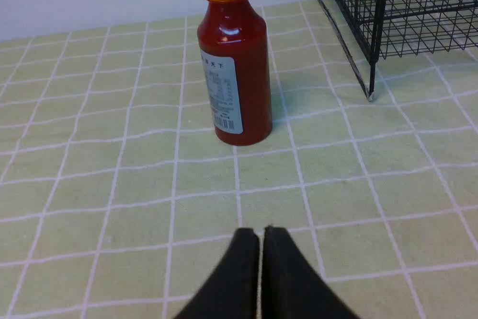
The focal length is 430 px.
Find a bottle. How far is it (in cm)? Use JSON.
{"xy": [236, 69], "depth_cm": 30.5}
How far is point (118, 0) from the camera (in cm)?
52.7
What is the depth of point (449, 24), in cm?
47.1
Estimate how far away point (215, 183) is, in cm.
32.5
